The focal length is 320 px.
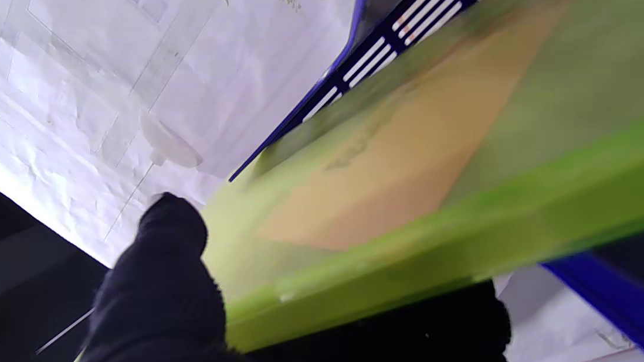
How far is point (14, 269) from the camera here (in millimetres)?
1906

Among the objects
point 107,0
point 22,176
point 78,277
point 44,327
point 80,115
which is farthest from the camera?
point 78,277

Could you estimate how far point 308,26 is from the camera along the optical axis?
1.814ft

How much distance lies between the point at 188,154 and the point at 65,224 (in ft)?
1.496

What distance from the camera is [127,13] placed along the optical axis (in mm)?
557

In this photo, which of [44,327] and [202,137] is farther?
[44,327]

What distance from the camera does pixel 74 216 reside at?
0.779m

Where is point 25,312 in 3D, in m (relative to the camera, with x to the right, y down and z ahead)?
(-1.848, 0.816, 1.817)

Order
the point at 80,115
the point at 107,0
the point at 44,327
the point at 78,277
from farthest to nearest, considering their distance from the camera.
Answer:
1. the point at 78,277
2. the point at 44,327
3. the point at 80,115
4. the point at 107,0

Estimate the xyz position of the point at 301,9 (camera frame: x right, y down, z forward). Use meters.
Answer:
(-0.035, -0.280, 0.543)

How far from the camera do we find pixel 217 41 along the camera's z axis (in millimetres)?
568

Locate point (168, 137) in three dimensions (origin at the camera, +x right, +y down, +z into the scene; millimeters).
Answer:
(-315, -89, 645)

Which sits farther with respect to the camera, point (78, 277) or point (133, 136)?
point (78, 277)

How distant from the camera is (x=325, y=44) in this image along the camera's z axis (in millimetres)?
565

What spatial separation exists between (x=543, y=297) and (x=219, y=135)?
775 millimetres

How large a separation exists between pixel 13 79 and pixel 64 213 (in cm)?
33.0

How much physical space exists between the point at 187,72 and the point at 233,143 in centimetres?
15.2

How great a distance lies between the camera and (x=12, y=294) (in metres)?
1.822

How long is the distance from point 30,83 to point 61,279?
2065 mm

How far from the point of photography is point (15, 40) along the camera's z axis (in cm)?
59.0

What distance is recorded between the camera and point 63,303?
1.981m

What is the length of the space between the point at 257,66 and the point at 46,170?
58.2 centimetres

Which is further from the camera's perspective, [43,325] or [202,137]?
[43,325]
